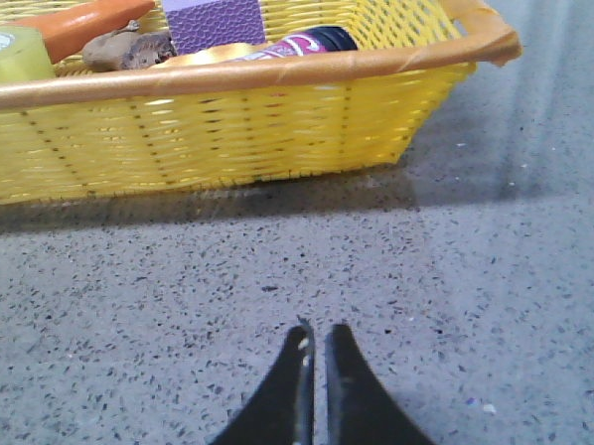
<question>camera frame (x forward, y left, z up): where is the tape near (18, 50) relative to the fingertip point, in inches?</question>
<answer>[6.4, 6.6, 5.2]</answer>
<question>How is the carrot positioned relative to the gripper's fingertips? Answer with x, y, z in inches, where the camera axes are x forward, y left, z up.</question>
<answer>[10.0, 7.3, 7.2]</answer>
